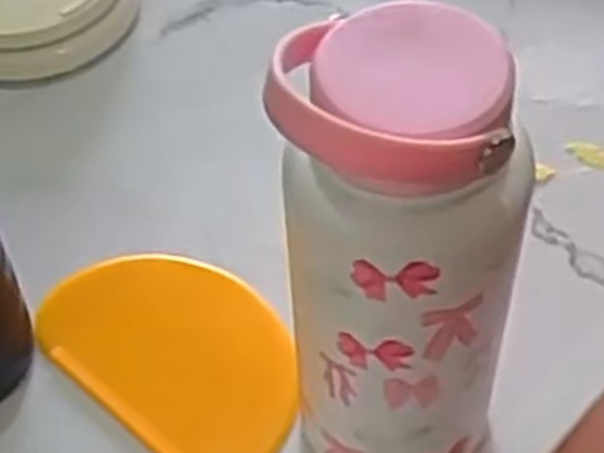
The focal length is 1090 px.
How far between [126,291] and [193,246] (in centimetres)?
5.2

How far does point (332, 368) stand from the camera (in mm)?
442

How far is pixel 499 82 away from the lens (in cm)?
34.7

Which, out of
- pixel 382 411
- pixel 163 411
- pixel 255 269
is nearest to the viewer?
pixel 382 411

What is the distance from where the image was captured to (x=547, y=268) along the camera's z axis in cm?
59.7

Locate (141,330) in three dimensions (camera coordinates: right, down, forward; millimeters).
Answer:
(-85, 55, 568)

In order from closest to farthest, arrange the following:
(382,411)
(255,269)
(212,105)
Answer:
(382,411), (255,269), (212,105)

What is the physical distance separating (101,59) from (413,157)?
412mm

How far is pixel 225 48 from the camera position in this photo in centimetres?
70.2

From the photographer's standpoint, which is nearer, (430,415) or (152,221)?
(430,415)

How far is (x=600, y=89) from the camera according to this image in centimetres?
67.3

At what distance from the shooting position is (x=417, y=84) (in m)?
0.35

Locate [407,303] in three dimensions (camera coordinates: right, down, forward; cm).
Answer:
(3.7, 2.7, 38.7)

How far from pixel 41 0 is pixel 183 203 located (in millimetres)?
176

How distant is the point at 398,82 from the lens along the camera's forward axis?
1.156 feet

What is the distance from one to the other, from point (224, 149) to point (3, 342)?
0.19 meters

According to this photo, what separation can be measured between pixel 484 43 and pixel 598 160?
0.30 metres

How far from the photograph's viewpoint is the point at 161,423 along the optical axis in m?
0.54

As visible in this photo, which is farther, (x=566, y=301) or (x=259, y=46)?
(x=259, y=46)

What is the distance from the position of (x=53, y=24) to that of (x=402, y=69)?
1.237 feet

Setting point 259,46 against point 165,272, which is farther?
point 259,46

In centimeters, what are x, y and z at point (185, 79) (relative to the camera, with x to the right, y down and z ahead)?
(-7.4, -9.3, 68.5)

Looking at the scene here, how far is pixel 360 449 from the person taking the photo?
0.49 m
